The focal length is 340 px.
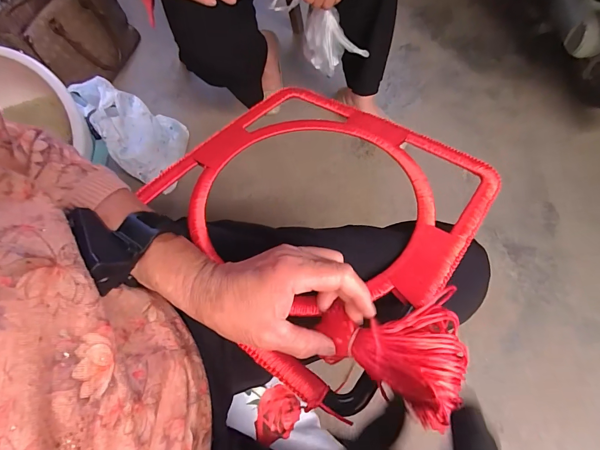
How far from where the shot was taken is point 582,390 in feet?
2.503

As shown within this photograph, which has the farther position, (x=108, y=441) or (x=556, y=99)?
(x=556, y=99)

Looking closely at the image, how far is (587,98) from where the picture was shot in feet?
3.216

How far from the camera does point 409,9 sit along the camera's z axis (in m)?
1.196

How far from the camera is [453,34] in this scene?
113.9cm

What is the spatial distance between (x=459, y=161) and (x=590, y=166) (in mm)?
865

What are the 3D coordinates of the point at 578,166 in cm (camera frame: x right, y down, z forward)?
(80.9, -17.0, 96.5)

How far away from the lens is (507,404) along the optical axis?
75.3 cm

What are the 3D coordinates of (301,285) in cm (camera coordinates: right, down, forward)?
(0.1, 4.5, 25.5)

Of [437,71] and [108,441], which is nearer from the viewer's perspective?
[108,441]

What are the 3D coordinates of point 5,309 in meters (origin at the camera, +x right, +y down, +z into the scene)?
(-0.151, 0.043, 0.182)

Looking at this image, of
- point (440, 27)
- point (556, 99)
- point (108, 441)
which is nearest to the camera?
point (108, 441)

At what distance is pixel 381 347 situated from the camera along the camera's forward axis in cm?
25.8

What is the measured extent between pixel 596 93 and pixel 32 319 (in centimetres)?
131.5

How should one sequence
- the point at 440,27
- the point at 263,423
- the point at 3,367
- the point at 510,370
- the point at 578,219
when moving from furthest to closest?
the point at 440,27
the point at 578,219
the point at 510,370
the point at 263,423
the point at 3,367

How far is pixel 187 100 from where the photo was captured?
1.079 meters

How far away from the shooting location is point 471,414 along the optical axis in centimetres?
18.9

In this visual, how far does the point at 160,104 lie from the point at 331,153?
555 mm

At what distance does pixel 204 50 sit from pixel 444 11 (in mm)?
952

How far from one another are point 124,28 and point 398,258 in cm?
114.1

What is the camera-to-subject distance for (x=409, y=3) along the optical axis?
47.38 inches

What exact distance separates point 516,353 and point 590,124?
0.743 m
